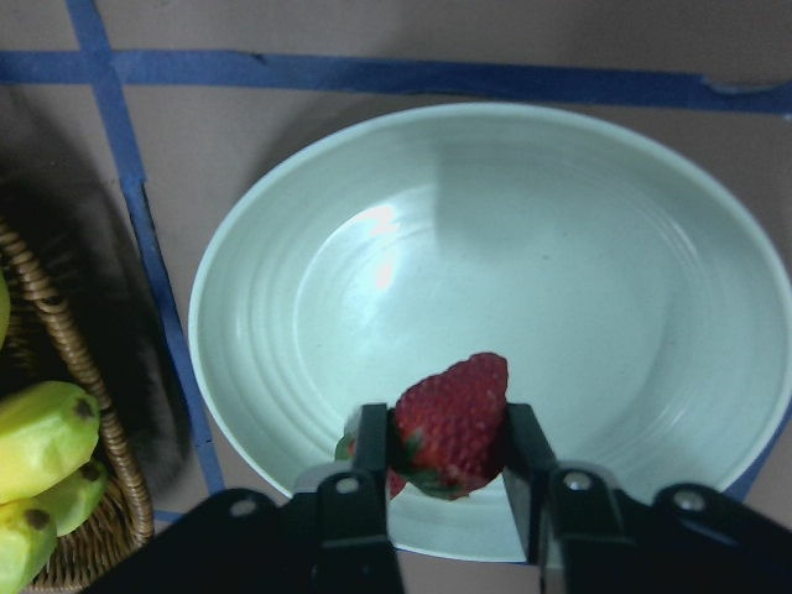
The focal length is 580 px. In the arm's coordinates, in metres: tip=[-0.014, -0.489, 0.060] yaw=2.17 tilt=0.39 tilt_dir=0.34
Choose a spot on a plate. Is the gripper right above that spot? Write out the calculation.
Plate: pixel (427, 238)
Where the gripper would land: (447, 435)
Offset right in the picture ≈ -0.010 m
Offset up in the picture ≈ 0.033 m
Picture right, in the arm's axes = (cos(yaw), sin(yaw)) = (cos(2.17), sin(2.17)) = (-0.564, 0.826)
Picture up, in the arm's axes = (-sin(yaw), cos(yaw)) = (-0.826, -0.564)
Move = offset right * picture right + offset up * picture up = -0.010 * (-0.564, 0.826) + 0.033 * (-0.826, -0.564) = (-0.022, -0.027) m
Goal = tip + move = (-0.014, -0.489) + (-0.022, -0.027) = (-0.036, -0.516) m
Distance to move = sqrt((-0.022)^2 + (-0.027)^2) = 0.035 m
Lined up (within 0.02 m)? 0.035 >= 0.02, so no
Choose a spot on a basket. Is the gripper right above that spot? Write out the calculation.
Basket: pixel (103, 547)
Where the gripper would land: (447, 435)
Offset right in the picture ≈ -0.165 m
Offset up in the picture ≈ -0.127 m
Picture right, in the arm's axes = (cos(yaw), sin(yaw)) = (cos(2.17), sin(2.17)) = (-0.564, 0.826)
Picture up, in the arm's axes = (-sin(yaw), cos(yaw)) = (-0.826, -0.564)
Move = offset right * picture right + offset up * picture up = -0.165 * (-0.564, 0.826) + (-0.127) * (-0.826, -0.564) = (0.198, -0.065) m
Goal = tip + move = (-0.014, -0.489) + (0.198, -0.065) = (0.184, -0.554) m
Distance to move = sqrt(0.198^2 + (-0.065)^2) = 0.208 m
Lined up (within 0.02 m)? 0.208 >= 0.02, so no
